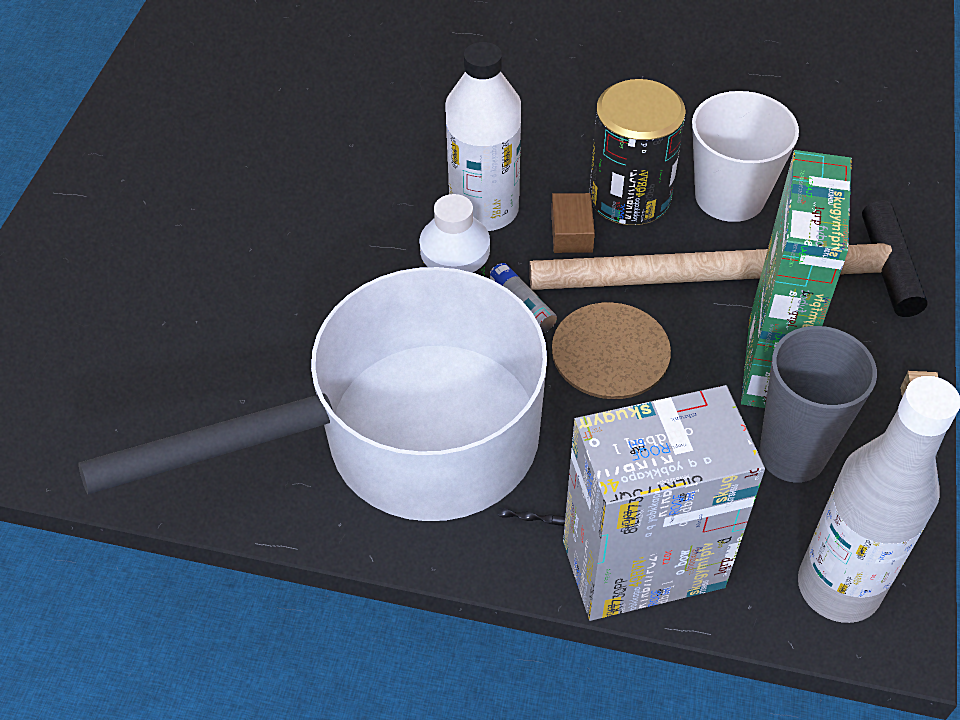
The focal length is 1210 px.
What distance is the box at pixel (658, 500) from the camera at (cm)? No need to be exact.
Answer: 74 cm.
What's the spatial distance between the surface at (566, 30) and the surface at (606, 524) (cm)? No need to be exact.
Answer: 67 cm.
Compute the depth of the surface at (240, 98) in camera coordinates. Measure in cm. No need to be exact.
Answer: 119 cm.
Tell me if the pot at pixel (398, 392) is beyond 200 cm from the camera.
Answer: No.
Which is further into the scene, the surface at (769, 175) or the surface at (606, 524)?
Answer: The surface at (769, 175).
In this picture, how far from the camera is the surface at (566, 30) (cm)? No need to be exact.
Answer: 125 cm.
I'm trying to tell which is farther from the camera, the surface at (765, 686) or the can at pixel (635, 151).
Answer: The surface at (765, 686).
